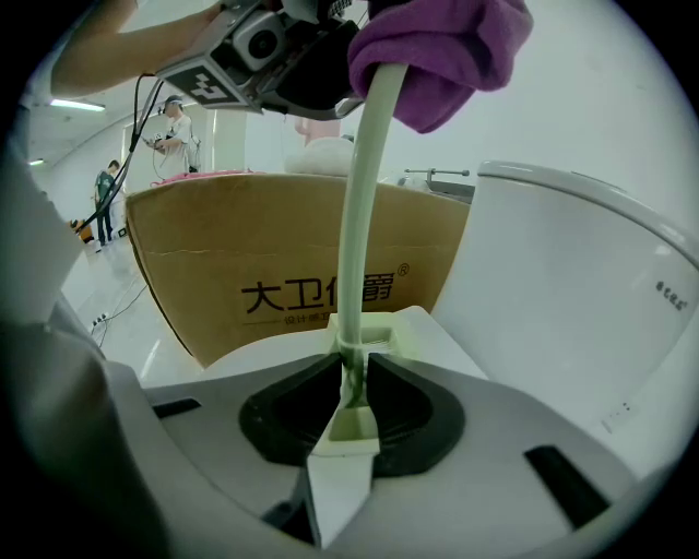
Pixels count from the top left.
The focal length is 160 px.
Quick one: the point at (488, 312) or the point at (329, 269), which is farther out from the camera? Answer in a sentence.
Of the point at (329, 269) and the point at (488, 312), the camera is farther from the point at (329, 269).
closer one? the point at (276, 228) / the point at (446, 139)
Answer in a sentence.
Between the point at (276, 228) and the point at (446, 139), the one closer to the camera is the point at (276, 228).
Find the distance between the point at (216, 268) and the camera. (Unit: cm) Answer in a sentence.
The range from the camera to the point at (216, 268) is 27.0 centimeters.
